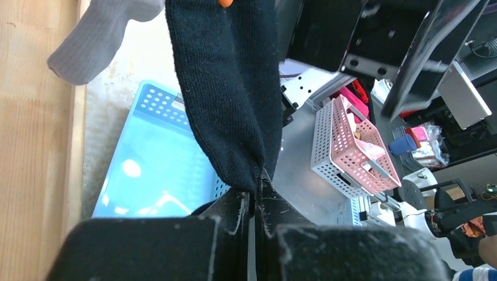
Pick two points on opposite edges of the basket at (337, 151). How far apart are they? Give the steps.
Physical span ≈ 32.3 cm
Opposite edges: (325, 106), (366, 195)
Span in pixels = √((366 - 325)² + (195 - 106)²) = 98 px
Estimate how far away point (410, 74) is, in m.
0.109
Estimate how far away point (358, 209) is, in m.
0.837
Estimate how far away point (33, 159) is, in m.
0.354
